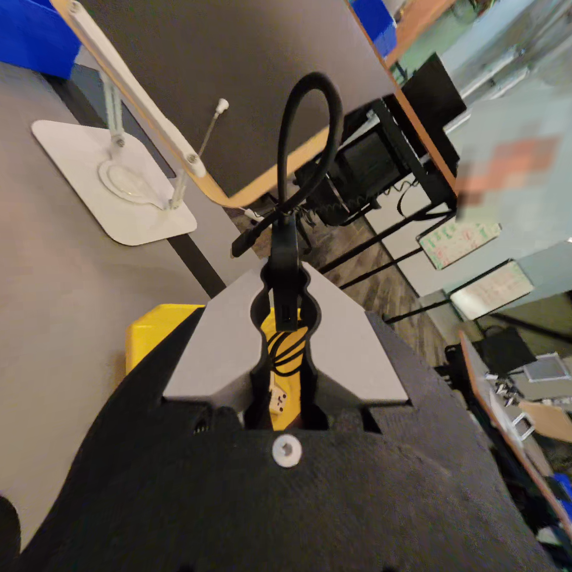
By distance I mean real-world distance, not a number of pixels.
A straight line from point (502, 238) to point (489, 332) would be 197.0 cm long.
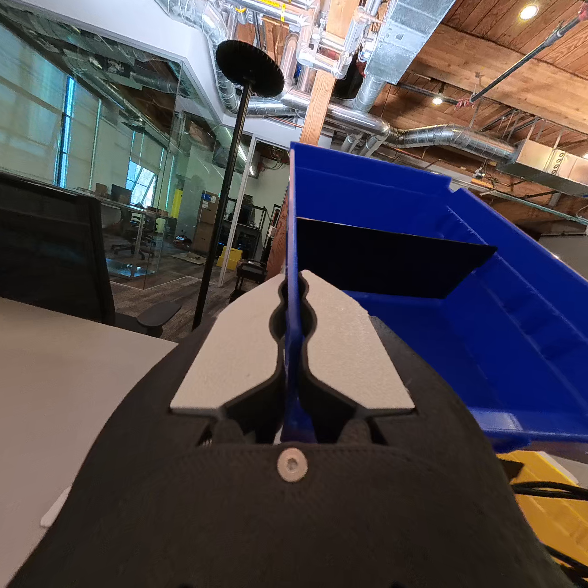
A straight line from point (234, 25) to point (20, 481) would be 398.1 cm long.
